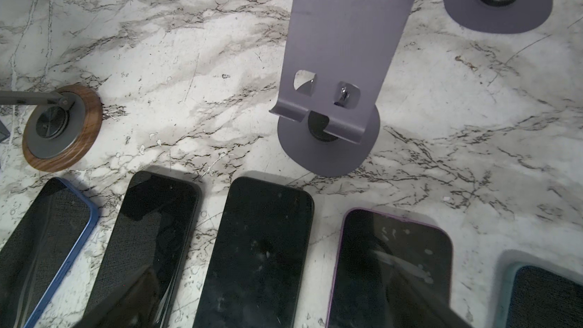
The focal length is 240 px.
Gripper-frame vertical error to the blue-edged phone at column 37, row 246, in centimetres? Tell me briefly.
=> Shift 8.8 cm down.
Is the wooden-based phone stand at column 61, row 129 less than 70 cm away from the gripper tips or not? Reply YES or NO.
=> YES
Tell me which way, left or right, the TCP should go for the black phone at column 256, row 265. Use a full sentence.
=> The black phone at column 256, row 265 lies to the gripper's left.
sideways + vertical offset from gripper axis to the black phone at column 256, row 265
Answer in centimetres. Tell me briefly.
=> You'd move 1.5 cm left and 6.6 cm down.
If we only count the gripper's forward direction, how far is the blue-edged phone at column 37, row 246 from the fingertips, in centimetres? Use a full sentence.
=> Along the tool axis, the blue-edged phone at column 37, row 246 sits beyond the tool tip by 9.5 cm.
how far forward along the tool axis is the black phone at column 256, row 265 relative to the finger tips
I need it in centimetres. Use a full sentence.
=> The approach-axis offset between the TCP and the black phone at column 256, row 265 is 6.1 cm.
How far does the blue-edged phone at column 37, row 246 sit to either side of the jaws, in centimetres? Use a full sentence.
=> Measured left/right from the fingertips, the blue-edged phone at column 37, row 246 sits 22.4 cm left.
